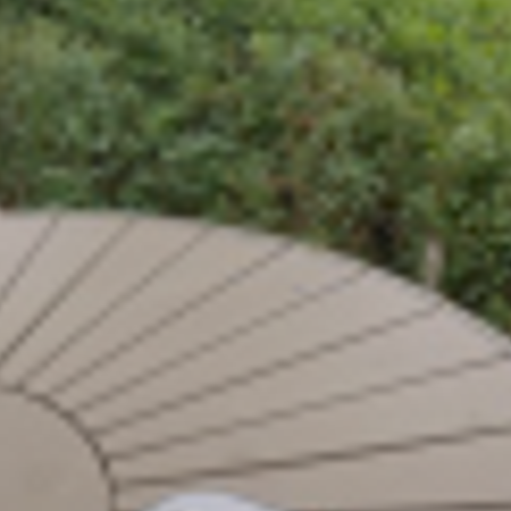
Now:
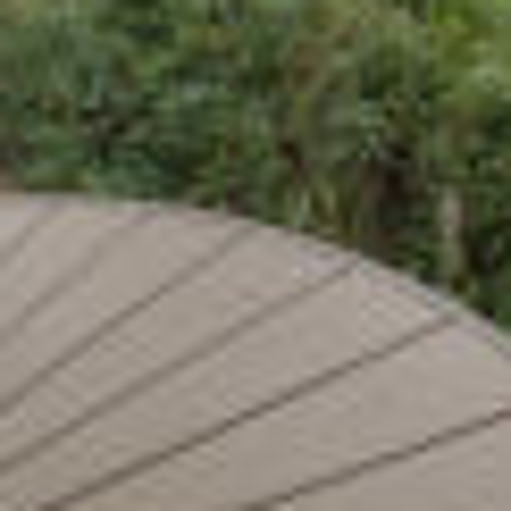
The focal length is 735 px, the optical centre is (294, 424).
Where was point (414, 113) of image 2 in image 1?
[403, 170]
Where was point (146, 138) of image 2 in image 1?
[151, 183]
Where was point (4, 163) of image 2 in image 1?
[12, 200]
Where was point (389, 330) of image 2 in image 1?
[398, 313]
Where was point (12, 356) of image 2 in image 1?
[128, 316]
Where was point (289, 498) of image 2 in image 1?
[338, 403]
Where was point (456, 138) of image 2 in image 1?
[439, 193]
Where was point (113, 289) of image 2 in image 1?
[195, 278]
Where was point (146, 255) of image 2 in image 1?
[216, 258]
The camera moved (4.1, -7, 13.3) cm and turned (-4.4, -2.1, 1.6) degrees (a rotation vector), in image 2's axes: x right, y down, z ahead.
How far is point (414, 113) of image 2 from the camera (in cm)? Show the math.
Same point in image 1: (403, 170)
Lens distortion: too large to triangulate
Depth ~ 156.0 cm
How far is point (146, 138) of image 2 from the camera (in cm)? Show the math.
Same point in image 1: (151, 183)
Lens distortion: too large to triangulate
Depth ~ 204.1 cm
